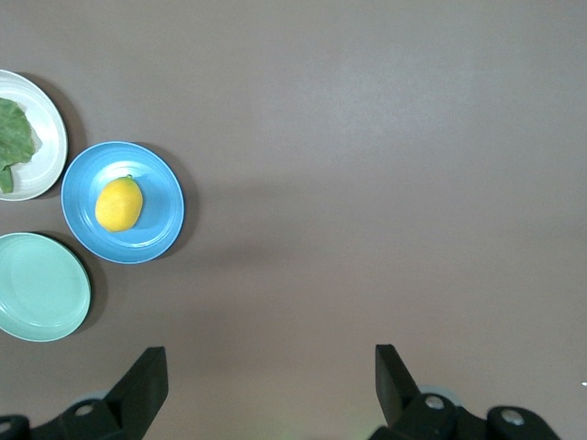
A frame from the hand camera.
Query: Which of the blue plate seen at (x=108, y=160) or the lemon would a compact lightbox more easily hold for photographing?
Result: the lemon
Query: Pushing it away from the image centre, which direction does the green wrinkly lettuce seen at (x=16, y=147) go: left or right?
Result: left
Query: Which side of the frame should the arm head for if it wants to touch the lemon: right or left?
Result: left
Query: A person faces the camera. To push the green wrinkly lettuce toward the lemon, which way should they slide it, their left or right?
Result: left
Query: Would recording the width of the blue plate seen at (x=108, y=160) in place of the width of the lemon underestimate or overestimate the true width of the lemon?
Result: overestimate
